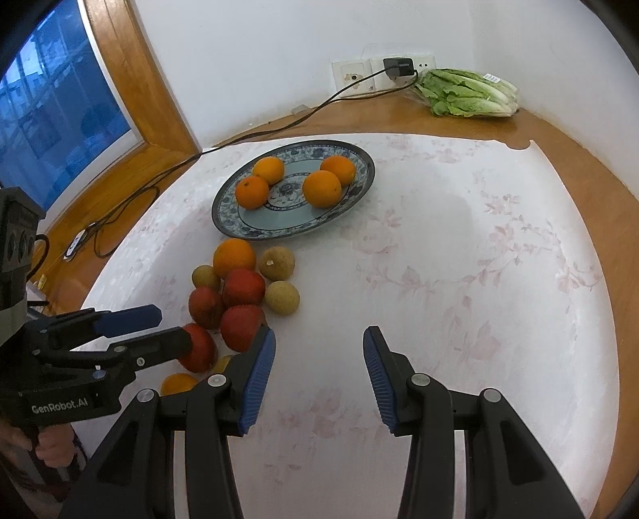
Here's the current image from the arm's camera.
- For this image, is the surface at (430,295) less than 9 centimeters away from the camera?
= no
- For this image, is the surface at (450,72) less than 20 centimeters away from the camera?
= no
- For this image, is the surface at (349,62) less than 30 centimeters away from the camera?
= no
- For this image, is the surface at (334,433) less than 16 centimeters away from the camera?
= yes
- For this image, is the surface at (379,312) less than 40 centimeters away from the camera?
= yes
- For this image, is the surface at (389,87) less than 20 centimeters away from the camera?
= no
